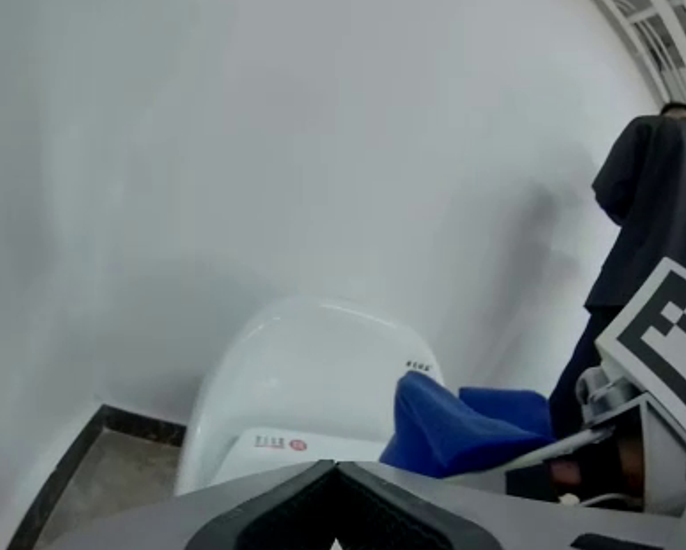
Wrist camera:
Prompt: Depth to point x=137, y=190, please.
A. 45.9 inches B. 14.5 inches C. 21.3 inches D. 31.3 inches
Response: C

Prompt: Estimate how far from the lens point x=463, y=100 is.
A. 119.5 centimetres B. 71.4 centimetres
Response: B

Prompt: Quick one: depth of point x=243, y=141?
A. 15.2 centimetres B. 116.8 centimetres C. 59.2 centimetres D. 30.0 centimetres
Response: C

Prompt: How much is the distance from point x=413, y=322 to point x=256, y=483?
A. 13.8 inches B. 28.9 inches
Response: B

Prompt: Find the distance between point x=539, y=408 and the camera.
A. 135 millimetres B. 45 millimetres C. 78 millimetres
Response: A

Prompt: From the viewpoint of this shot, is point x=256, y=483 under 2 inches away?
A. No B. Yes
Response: A

